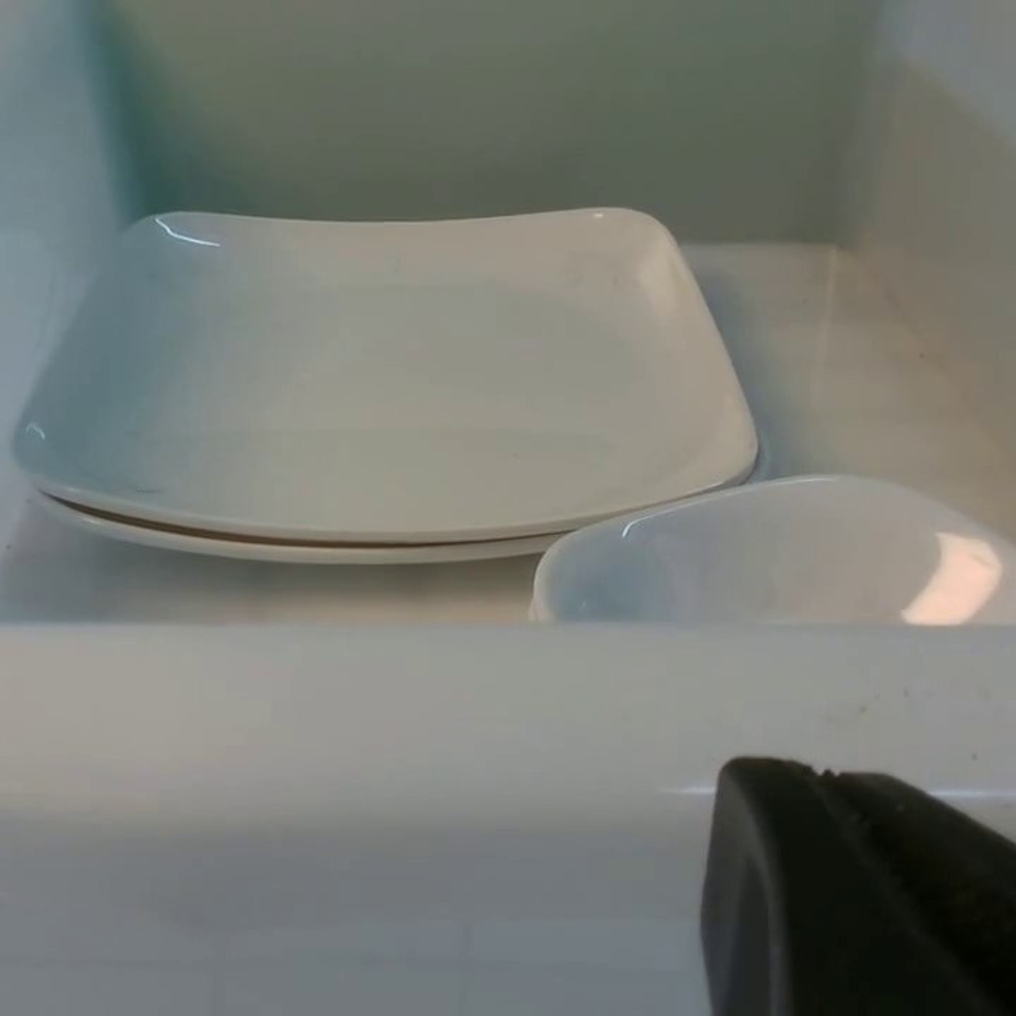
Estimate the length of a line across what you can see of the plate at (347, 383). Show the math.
Actual span ≈ 24.1 cm
Edges: (38, 381), (735, 374)
Apparent span = √((735 - 38)² + (381 - 374)²) = 697 px
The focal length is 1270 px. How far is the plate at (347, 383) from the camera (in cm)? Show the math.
Depth = focal length · actual span / apparent span = 1270 · 24.1 / 697 = 43.9 cm
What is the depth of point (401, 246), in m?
0.55
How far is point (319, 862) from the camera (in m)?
0.12
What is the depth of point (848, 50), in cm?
54.2
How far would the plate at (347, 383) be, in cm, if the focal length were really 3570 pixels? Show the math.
Depth = focal length · actual span / apparent span = 3570 · 24.1 / 697 = 123.4 cm
